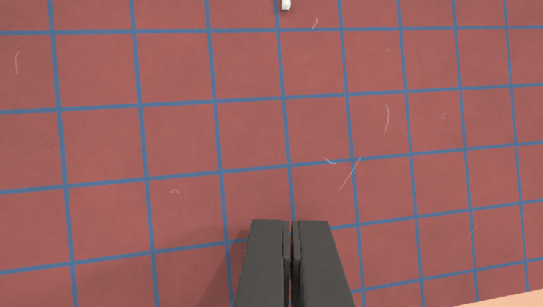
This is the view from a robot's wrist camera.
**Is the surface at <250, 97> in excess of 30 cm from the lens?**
No.

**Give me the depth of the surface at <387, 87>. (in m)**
Roughly 0.134 m.

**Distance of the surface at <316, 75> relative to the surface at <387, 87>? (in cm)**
Just about 2.9 cm.

